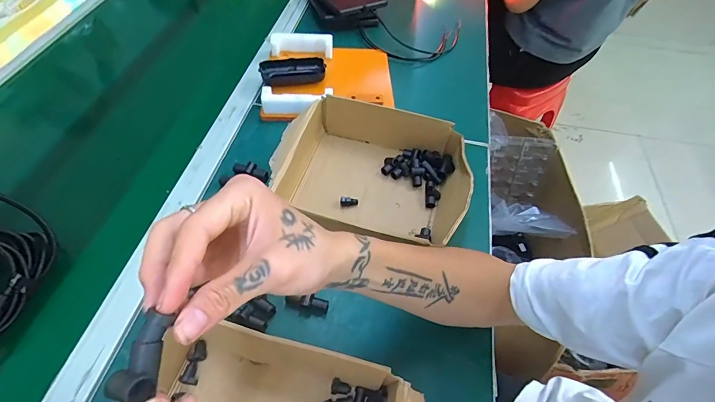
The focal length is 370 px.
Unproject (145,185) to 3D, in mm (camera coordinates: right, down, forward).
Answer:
(-771, -58, 1333)

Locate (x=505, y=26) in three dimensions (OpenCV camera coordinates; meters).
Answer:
(0.373, -0.440, 0.940)

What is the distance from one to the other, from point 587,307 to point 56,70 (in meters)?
1.379

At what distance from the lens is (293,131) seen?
49.8cm

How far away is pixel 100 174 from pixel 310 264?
4.302 feet

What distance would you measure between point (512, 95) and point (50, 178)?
55.59 inches

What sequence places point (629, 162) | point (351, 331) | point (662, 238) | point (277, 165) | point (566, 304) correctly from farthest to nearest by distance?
1. point (629, 162)
2. point (662, 238)
3. point (277, 165)
4. point (351, 331)
5. point (566, 304)

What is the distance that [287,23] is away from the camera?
0.841m

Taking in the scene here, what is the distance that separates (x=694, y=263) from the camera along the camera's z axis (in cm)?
26.8

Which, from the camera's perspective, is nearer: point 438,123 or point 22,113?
point 438,123

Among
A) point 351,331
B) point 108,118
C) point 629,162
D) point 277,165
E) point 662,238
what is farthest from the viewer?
point 629,162

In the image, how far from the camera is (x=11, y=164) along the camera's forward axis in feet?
3.405

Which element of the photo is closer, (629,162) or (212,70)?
(212,70)

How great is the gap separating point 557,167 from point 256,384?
0.749m

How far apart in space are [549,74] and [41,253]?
119.4 cm

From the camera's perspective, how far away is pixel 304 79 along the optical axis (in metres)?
0.648

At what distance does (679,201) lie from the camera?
1738 mm

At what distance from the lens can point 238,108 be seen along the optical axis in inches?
24.01

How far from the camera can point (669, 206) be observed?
5.722ft

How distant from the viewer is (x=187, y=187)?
521mm

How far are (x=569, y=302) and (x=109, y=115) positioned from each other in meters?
1.371

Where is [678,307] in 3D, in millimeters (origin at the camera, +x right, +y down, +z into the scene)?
(228, 76, 266)

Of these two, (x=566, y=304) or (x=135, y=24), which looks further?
(x=135, y=24)
